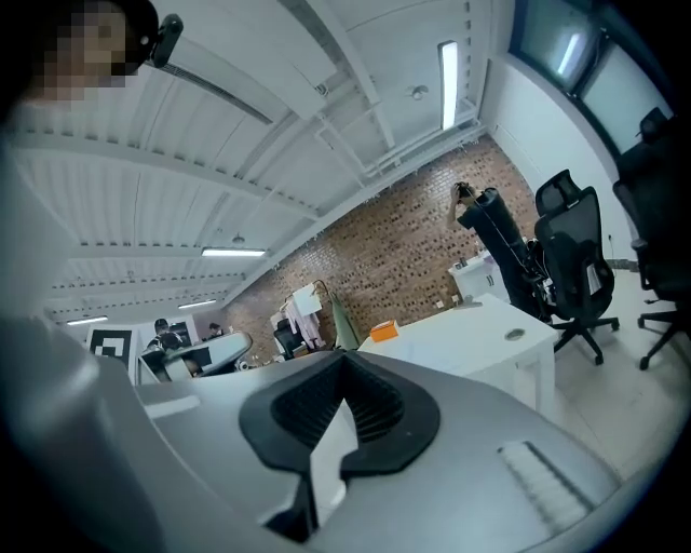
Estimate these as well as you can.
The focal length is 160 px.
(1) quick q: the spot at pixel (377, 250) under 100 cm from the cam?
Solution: no
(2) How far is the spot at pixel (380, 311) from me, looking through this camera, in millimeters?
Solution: around 2634 mm
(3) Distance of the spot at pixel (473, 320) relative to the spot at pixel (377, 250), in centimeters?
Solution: around 211.8 cm
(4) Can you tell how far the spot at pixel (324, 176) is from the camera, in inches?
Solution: around 91.5 in
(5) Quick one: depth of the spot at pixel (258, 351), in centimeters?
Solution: around 433.1 cm
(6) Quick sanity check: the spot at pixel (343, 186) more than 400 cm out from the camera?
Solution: no
